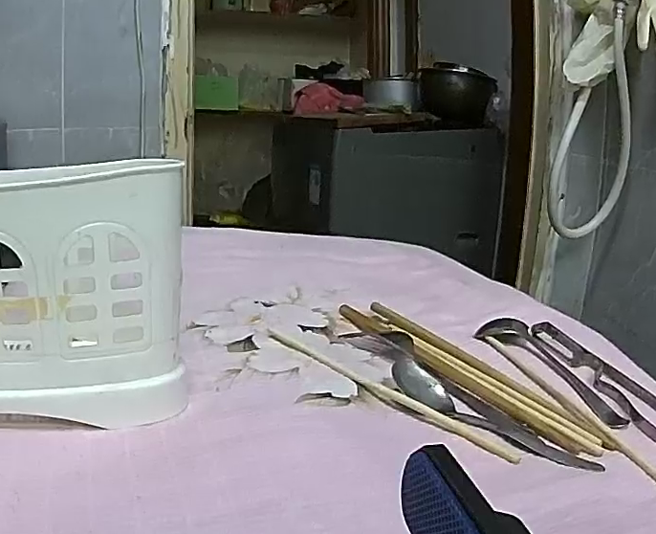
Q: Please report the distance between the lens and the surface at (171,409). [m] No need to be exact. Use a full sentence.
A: Judging by eye, the surface at (171,409) is 0.3 meters from the camera.
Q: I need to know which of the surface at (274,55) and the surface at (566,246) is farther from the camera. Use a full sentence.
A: Comparing how far the surface at (274,55) and the surface at (566,246) are from the camera, the farther is the surface at (274,55).
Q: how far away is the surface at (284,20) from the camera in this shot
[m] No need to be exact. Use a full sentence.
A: The distance from the camera to the surface at (284,20) is 2.1 meters.
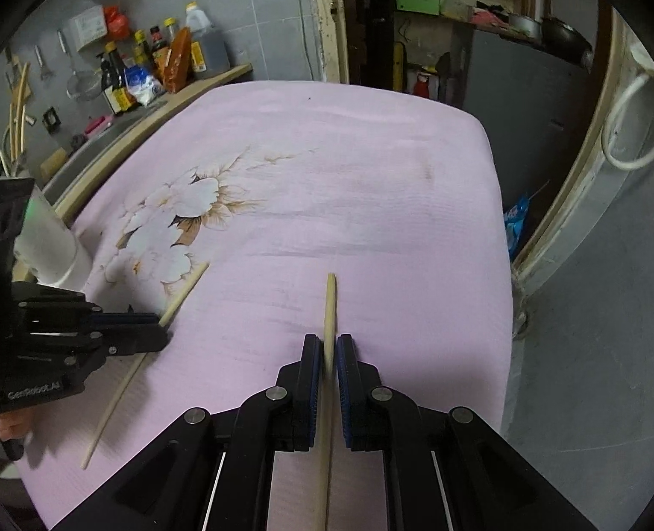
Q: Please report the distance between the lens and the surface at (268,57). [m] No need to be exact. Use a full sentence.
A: Judging by eye, the surface at (268,57) is 0.5 meters from the camera.
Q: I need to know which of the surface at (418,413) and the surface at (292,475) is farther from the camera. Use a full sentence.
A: Comparing how far the surface at (418,413) and the surface at (292,475) are from the camera, the farther is the surface at (292,475).
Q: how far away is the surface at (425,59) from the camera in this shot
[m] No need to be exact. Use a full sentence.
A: The distance from the camera to the surface at (425,59) is 1.2 meters.
